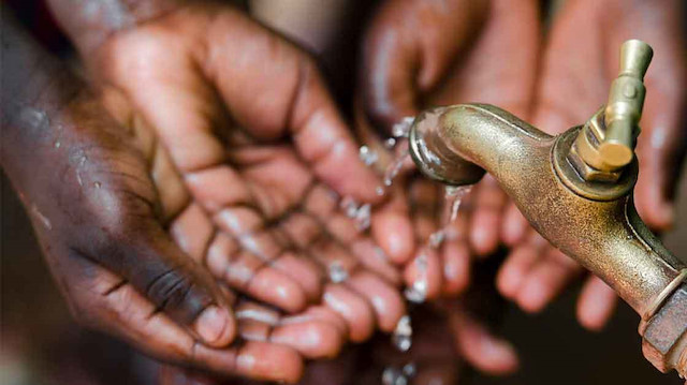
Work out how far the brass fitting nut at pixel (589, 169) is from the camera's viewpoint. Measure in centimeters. 37.1 cm.
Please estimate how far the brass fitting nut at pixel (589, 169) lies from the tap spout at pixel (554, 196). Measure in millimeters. 23 mm.
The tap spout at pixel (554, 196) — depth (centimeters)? 39.0 cm.
